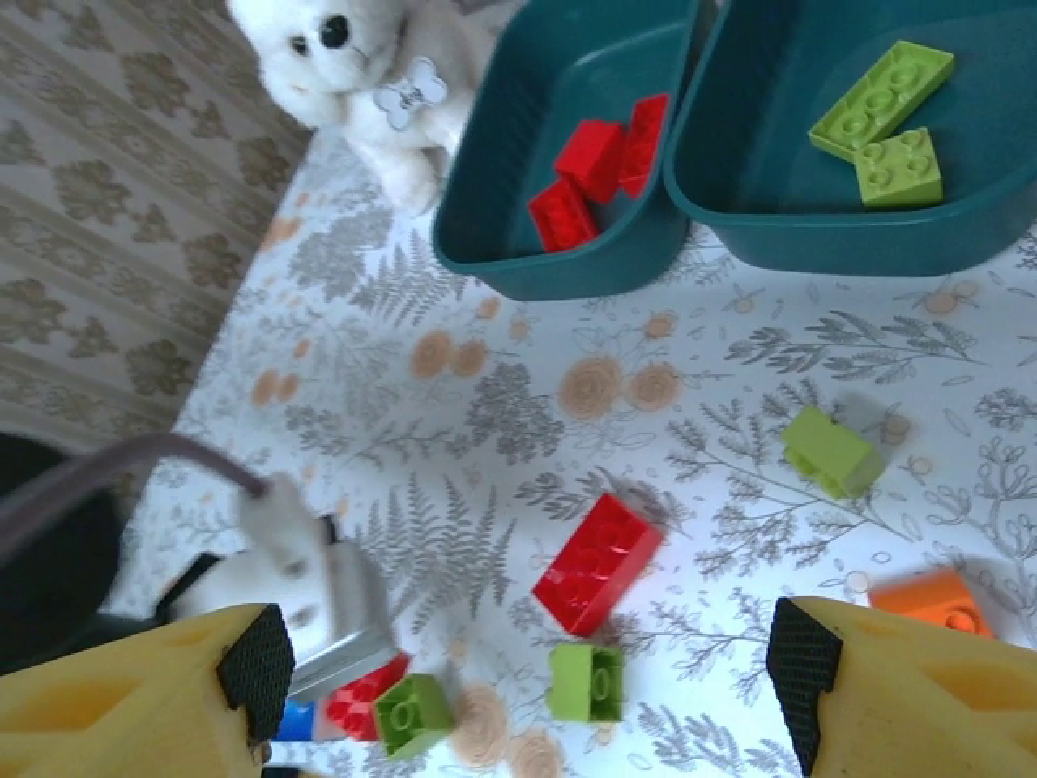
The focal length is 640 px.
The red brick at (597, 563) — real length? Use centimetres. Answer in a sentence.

I'd put the red brick at (597, 563) at 6.4 cm.

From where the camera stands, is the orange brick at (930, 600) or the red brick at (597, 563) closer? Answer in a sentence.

The orange brick is closer.

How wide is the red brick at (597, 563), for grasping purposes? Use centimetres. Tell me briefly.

roughly 3.7 cm

